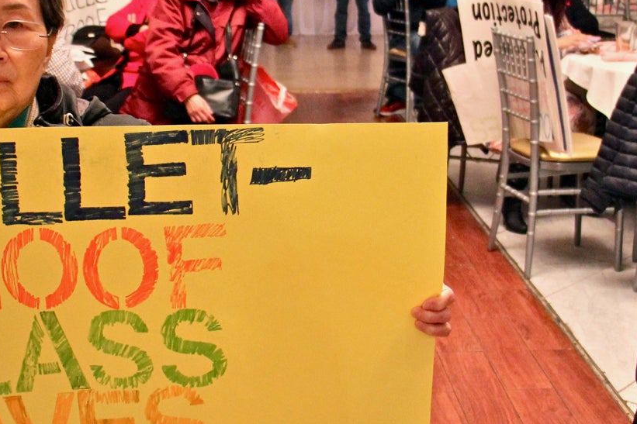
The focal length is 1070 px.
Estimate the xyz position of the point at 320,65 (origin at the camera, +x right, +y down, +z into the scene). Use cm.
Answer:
(2, -151, 1099)

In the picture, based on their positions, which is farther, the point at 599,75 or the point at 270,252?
the point at 599,75

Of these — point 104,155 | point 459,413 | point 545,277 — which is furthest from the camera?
point 545,277

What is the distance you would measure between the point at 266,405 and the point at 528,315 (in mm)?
2842

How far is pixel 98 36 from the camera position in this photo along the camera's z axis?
5.27 meters

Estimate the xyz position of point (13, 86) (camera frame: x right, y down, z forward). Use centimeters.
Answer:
(-40, -17, 139)

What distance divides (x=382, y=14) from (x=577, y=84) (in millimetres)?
2722

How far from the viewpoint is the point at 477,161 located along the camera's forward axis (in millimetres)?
6418

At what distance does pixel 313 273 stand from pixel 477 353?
2494 millimetres

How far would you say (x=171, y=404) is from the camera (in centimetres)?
120

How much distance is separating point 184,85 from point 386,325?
342 centimetres

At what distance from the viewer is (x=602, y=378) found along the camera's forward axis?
133 inches

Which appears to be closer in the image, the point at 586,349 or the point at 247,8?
the point at 586,349

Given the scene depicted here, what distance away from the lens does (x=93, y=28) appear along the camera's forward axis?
19.1ft

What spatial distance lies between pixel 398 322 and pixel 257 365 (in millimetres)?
167

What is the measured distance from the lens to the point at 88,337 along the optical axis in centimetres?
118

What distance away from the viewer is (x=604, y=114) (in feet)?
16.8

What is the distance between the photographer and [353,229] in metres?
1.19

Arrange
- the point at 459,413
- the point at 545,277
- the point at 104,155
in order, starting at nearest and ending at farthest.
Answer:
the point at 104,155 < the point at 459,413 < the point at 545,277

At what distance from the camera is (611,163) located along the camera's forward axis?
405 cm

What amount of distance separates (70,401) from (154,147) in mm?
298

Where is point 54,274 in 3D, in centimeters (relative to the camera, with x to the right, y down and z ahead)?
(-29, 7, 116)

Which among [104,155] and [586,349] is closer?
[104,155]
